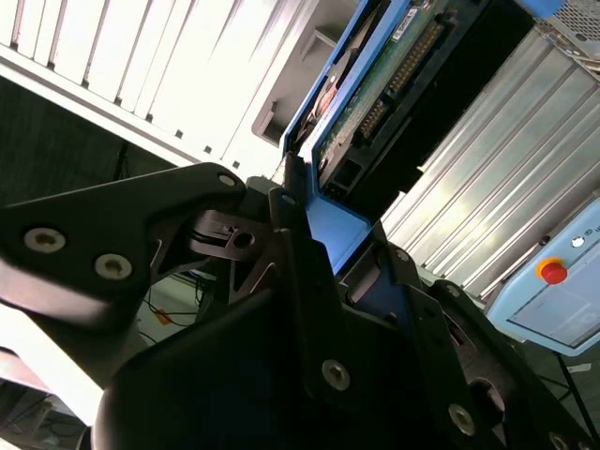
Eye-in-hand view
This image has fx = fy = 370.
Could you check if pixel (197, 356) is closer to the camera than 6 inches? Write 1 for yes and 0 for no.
1
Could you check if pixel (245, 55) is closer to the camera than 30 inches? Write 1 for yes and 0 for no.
1
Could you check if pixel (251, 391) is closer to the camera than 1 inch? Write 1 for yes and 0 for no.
0
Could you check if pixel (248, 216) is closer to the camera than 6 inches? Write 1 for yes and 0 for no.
1
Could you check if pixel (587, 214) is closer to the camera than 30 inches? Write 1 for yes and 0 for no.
1
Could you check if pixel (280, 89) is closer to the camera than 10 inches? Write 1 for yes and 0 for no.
0
